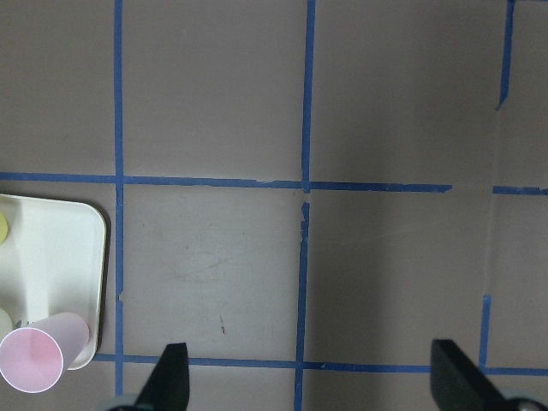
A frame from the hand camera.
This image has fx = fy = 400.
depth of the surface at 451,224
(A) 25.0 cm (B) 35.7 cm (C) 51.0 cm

C

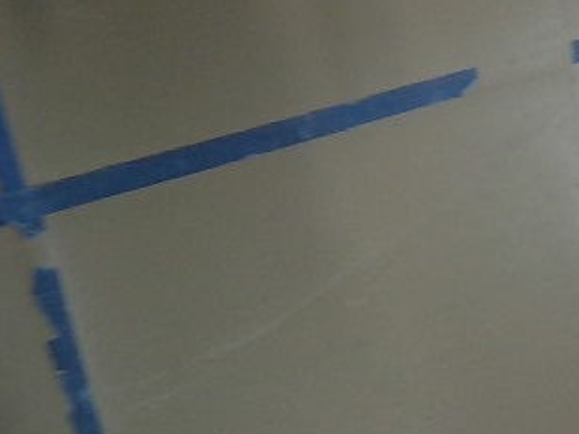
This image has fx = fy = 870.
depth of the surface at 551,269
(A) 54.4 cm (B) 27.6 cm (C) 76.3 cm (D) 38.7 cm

D

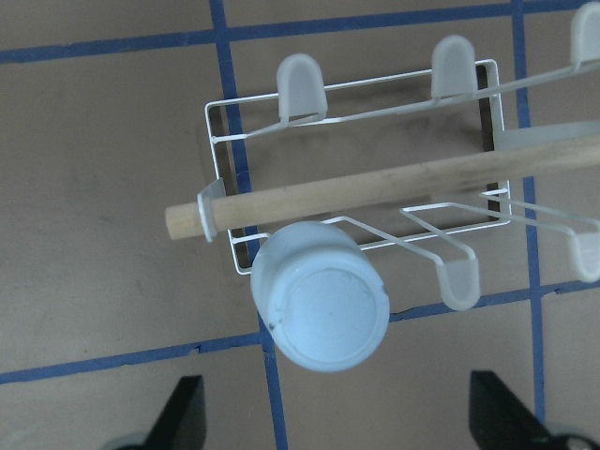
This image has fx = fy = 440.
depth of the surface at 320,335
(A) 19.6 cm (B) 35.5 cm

A

